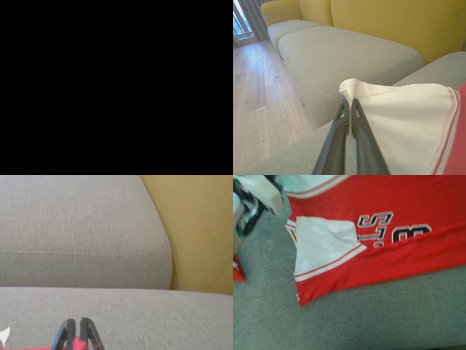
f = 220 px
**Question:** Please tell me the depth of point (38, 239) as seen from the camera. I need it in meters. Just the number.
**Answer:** 0.342

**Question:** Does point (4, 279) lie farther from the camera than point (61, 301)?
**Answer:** yes

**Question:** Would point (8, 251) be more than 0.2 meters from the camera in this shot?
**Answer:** yes

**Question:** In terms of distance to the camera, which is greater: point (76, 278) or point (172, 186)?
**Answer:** point (172, 186)

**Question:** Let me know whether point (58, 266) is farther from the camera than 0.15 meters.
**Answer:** yes

